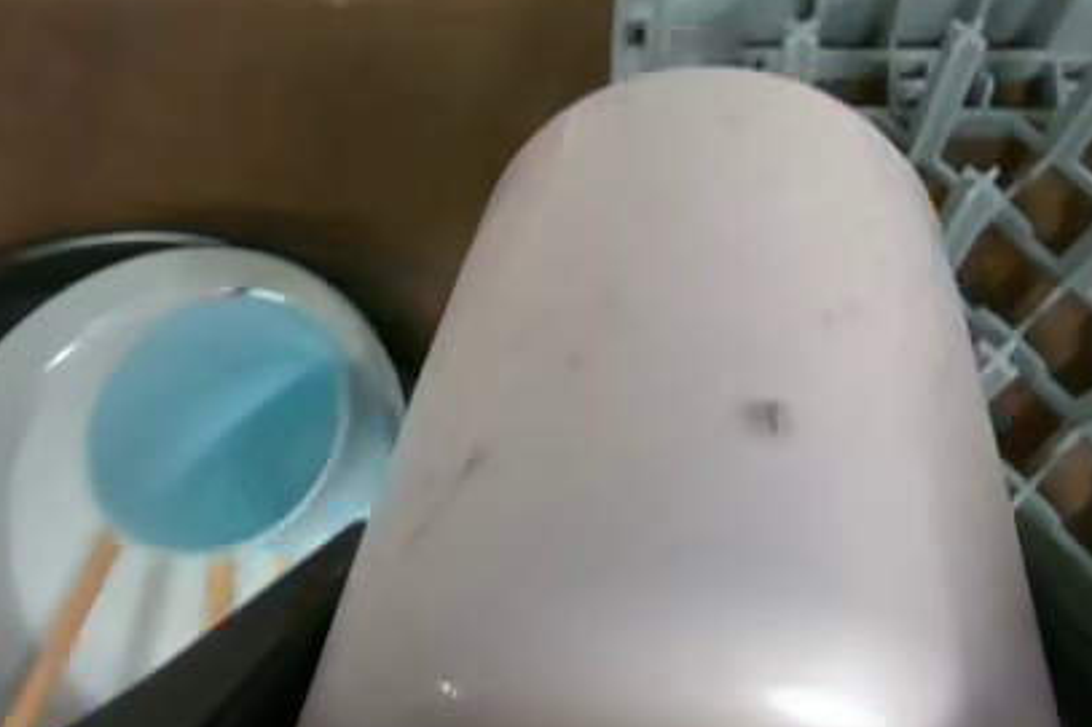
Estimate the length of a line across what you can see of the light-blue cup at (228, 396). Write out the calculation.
Real size ≈ 7.4 cm
Endpoints: (172, 548), (265, 300)
Size in pixels = √((265 - 172)² + (548 - 300)²) = 265 px
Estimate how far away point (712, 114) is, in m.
0.101
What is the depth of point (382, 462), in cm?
29.4
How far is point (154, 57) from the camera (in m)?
0.415
